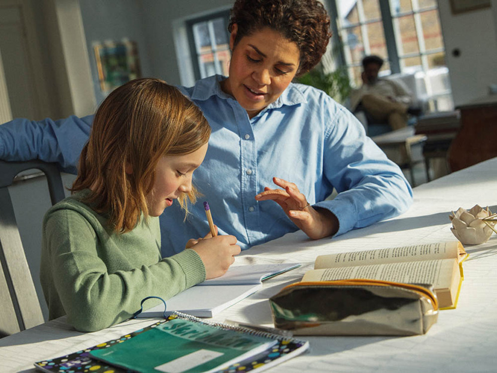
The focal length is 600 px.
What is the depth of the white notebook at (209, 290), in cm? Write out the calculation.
Edge pixels: (137, 317), (300, 265)
True size ≈ 29.1 cm
Size in pixels = sqrt((300 - 137)^2 + (317 - 265)^2) = 171 px
Distance from the camera = focal length * true size / size in pixels = 600 * 29.1 / 171 = 102.1 cm
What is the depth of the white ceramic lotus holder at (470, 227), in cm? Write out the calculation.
Edge pixels: (451, 223), (496, 223)
True size ≈ 8.6 cm
Size in pixels = 496 - 451 = 45 px
Distance from the camera = focal length * true size / size in pixels = 600 * 8.6 / 45 = 114.7 cm
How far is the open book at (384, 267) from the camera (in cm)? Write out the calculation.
Edge pixels: (317, 256), (461, 287)
True size ≈ 23.1 cm
Size in pixels = sqrt((461 - 317)^2 + (287 - 256)^2) = 147 px
Distance from the camera = focal length * true size / size in pixels = 600 * 23.1 / 147 = 94.3 cm
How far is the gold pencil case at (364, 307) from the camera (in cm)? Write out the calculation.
Edge pixels: (270, 306), (439, 308)
True size ≈ 21.1 cm
Size in pixels = sqrt((439 - 270)^2 + (308 - 306)^2) = 169 px
Distance from the camera = focal length * true size / size in pixels = 600 * 21.1 / 169 = 74.9 cm
